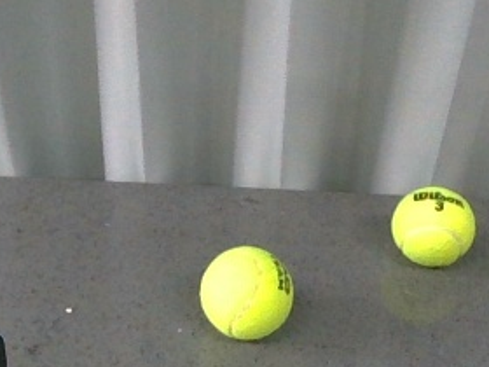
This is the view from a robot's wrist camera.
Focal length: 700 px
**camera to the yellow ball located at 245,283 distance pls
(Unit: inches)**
19.0 inches.

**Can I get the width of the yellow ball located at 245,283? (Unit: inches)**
2.6 inches.

